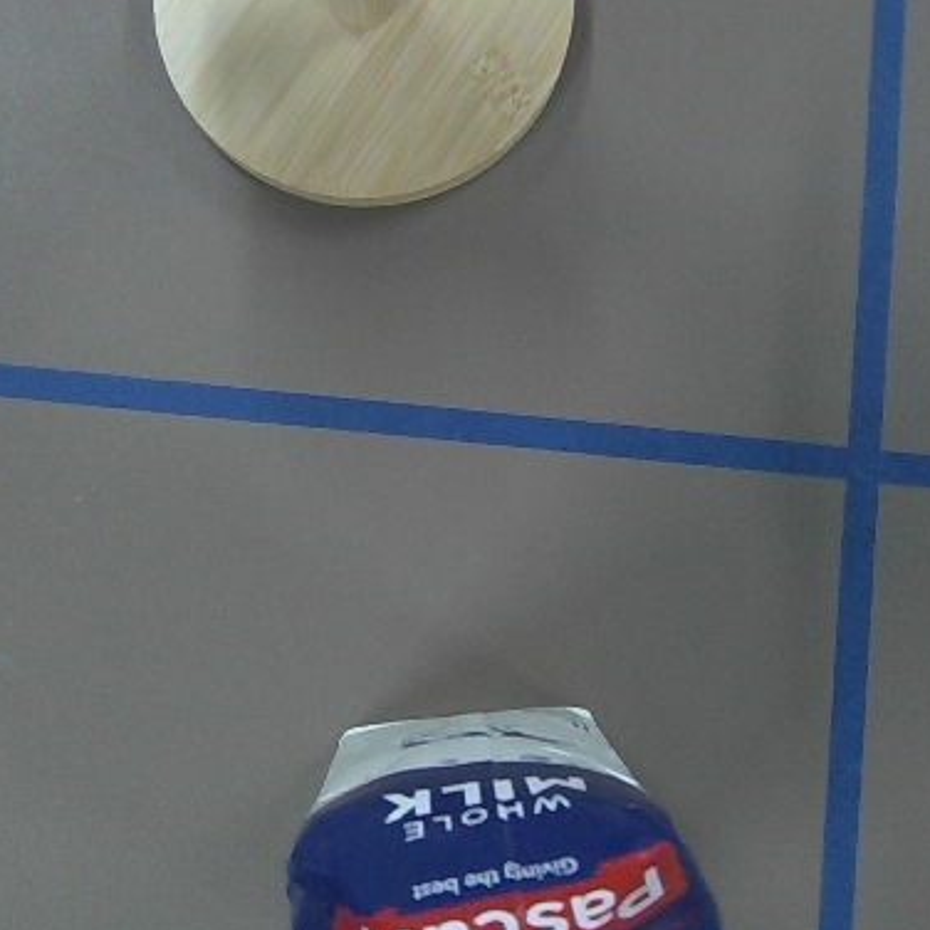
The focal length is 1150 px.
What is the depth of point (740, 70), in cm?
35.6
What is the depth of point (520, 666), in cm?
33.9
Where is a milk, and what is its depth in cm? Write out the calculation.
Pixel: (495, 913)
Opposite edges: (288, 884), (706, 884)
Apparent span = 706 - 288 = 418 px
Actual span ~ 6.7 cm
Depth = focal length * actual span / apparent span = 1150 * 6.7 / 418 = 18.4 cm
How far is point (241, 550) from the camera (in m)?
0.341
